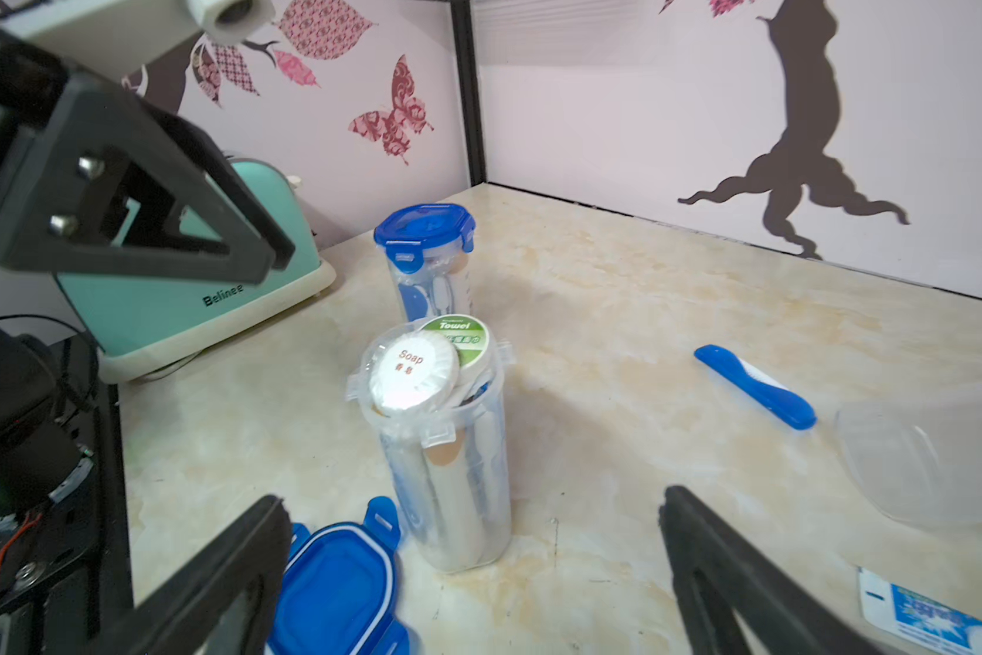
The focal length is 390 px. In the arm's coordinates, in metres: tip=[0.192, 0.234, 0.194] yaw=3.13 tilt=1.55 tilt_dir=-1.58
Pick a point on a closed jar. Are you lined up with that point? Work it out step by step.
Closed jar: at (425, 257)
Spot straight below the gripper: below the image
Offset right in the image ≈ -0.049 m
Offset up in the image ≈ 0.243 m
Image right, in the arm's axes = (cos(yaw), sin(yaw)) = (cos(3.13), sin(3.13)) = (-1.000, 0.012)
Image up, in the arm's axes = (-sin(yaw), cos(yaw)) = (-0.012, -1.000)
Move = offset right × image right + offset up × image up = -0.049 × (-1.000, 0.012) + 0.243 × (-0.012, -1.000) = (0.046, -0.244) m
Goal = tip + move = (0.192, 0.234) + (0.046, -0.244) = (0.238, -0.010) m
Length of the move = √(0.046² + (-0.244)²) = 0.248 m
Lined up (within 0.02 m)? 0.248 ≥ 0.02, so no
